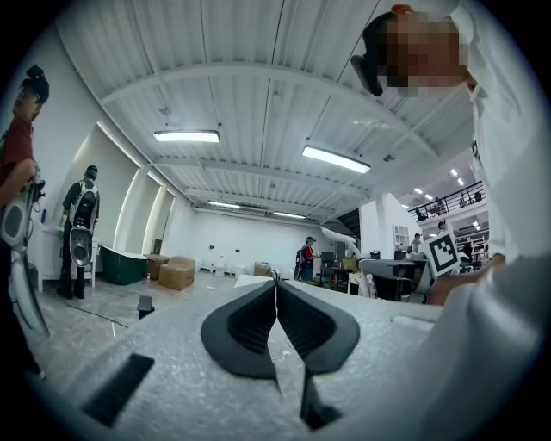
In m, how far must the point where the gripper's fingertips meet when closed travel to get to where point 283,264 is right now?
5.226

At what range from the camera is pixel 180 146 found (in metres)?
2.206

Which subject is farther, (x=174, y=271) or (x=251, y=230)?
(x=251, y=230)

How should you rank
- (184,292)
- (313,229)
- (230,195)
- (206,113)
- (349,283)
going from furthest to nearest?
(313,229)
(230,195)
(349,283)
(184,292)
(206,113)

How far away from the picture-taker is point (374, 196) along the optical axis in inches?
112.15

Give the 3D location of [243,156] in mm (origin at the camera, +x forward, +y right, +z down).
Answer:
(2521, -686, -1252)

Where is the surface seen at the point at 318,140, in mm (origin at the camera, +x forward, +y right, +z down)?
(1950, 698, -1270)

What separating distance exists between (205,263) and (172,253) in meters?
1.293

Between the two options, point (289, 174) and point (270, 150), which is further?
point (289, 174)

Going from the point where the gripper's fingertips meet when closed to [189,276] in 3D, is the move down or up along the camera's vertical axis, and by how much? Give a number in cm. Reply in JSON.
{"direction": "down", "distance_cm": 147.8}

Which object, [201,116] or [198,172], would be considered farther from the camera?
[198,172]

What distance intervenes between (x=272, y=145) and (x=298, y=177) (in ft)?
3.327

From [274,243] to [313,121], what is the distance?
4.238 m

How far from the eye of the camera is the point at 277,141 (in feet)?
6.836

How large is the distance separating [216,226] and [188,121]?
12.802 ft

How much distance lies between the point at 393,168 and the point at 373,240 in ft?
6.927

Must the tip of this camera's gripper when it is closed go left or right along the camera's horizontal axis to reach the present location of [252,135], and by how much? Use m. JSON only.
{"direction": "left", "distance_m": 0.408}

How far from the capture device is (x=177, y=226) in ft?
13.548

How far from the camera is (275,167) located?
9.244 ft

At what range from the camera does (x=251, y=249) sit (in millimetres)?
4870

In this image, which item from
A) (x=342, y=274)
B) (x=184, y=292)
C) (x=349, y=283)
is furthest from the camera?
(x=342, y=274)

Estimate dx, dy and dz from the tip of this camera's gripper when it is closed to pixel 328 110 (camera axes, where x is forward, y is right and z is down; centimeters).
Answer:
(129.2, 69.4, -148.3)

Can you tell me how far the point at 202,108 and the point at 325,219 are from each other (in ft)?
16.651

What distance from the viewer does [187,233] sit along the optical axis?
4.626m

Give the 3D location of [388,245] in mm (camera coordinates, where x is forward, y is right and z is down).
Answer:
(2366, 2527, 661)

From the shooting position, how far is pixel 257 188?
12.530 ft

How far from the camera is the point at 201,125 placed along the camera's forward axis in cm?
174.4
